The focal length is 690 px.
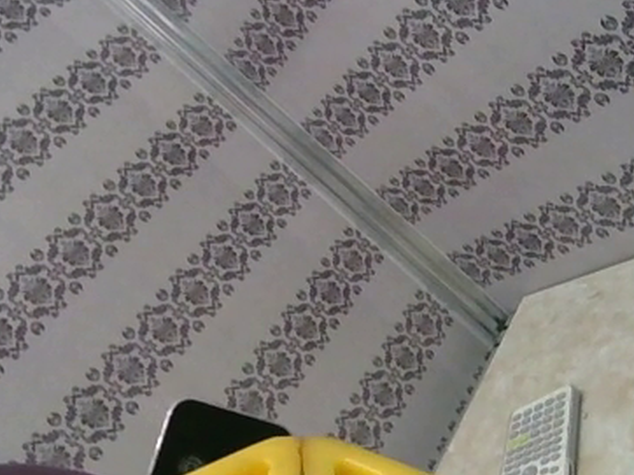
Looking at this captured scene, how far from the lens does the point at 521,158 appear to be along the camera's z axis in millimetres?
768

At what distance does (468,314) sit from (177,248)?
41.8 centimetres

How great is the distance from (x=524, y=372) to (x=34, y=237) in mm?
575

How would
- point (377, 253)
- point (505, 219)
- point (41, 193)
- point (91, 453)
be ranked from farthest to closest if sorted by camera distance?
point (377, 253) > point (505, 219) > point (41, 193) > point (91, 453)

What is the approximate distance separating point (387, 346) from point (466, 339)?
12.9cm

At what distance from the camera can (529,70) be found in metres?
0.681

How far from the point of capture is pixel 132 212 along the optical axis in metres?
0.826

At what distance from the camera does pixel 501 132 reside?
756 millimetres

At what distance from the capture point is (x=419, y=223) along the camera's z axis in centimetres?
94.4

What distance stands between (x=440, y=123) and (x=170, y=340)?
0.401 m

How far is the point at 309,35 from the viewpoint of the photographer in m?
0.805

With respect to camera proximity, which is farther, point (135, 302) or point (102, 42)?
point (102, 42)

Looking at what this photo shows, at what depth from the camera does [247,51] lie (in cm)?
88.2

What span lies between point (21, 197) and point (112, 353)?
0.207m

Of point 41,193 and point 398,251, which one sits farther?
point 398,251

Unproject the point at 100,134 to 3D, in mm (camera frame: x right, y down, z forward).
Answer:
(-267, -128, 838)

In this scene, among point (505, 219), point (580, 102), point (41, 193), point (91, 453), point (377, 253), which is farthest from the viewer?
point (377, 253)

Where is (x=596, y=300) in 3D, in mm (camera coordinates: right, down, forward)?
(310, 70, 777)

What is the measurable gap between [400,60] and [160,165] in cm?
32.4

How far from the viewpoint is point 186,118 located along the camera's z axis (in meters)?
0.896

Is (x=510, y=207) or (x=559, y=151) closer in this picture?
(x=559, y=151)

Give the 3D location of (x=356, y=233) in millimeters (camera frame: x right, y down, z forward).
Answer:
(54, -5, 955)

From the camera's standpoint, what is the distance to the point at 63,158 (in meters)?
0.809
